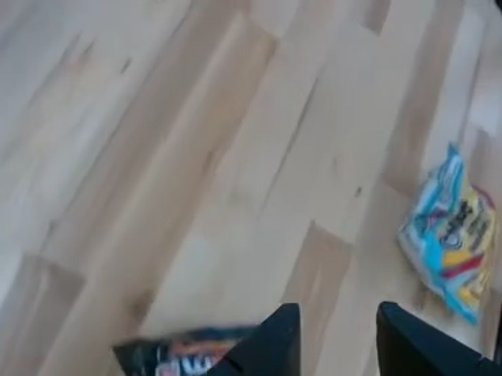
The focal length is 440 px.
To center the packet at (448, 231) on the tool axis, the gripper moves 120 millimetres to the right and 61 millimetres down.
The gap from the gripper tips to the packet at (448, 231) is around 300 millimetres.
